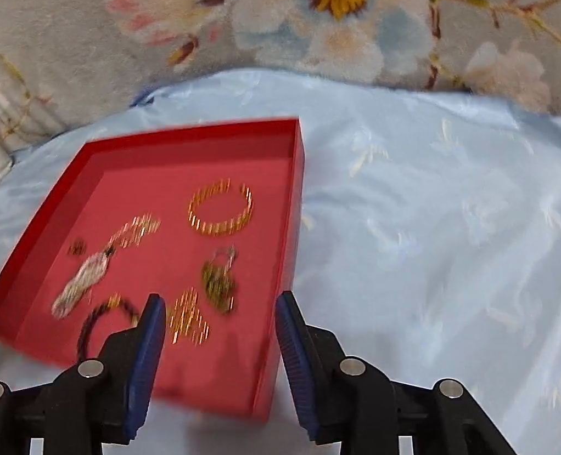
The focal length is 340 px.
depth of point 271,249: 26.7 centimeters
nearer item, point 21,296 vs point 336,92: Point 21,296
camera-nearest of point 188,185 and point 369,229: Point 369,229
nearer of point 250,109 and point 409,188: Point 409,188
